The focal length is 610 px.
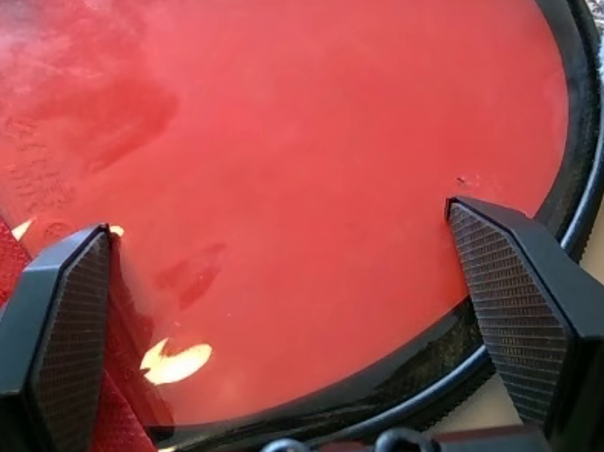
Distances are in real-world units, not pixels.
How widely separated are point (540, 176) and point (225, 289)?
7.2cm

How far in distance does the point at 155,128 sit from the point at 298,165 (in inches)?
1.26

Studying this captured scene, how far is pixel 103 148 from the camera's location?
128mm

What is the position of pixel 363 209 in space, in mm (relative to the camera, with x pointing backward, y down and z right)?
(-127, -3, 13)

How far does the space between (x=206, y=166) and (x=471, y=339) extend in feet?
0.209

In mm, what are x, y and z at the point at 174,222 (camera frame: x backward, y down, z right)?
(-123, -1, -26)

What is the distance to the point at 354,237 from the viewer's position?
125 mm

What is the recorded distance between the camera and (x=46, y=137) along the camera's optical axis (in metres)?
0.128

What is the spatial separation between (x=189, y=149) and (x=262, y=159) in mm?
16

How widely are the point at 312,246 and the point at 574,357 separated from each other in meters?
0.056

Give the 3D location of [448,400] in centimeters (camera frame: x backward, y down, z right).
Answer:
(-11.8, 3.3, 2.8)

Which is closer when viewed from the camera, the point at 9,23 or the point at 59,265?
the point at 59,265

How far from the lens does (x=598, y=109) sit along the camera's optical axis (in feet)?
0.455

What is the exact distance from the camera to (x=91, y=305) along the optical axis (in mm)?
103

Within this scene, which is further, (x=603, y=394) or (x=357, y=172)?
(x=357, y=172)

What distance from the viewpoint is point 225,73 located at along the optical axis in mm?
135

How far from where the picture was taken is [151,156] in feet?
0.419

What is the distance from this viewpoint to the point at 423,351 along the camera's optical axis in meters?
0.119

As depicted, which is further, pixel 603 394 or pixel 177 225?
pixel 177 225

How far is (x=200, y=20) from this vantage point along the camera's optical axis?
0.140m

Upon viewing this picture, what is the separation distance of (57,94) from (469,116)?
9.2cm
